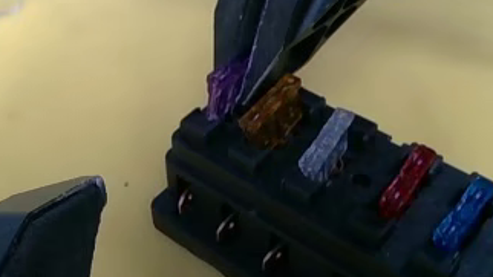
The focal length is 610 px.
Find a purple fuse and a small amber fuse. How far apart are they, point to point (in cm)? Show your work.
Purple fuse: pixel (224, 80), depth ~ 14.3 cm
Small amber fuse: pixel (274, 115), depth ~ 14.0 cm
Offset across the image ~ 1.4 cm
Depth offset = 14.3 - 14.0 = 0.3 cm
Distance = sqrt(offset across the image**2 + depth offset**2) = sqrt(1.4**2 + 0.3**2) = 1.4 cm
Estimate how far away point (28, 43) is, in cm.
20.9
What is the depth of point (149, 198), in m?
0.169
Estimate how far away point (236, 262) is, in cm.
14.6
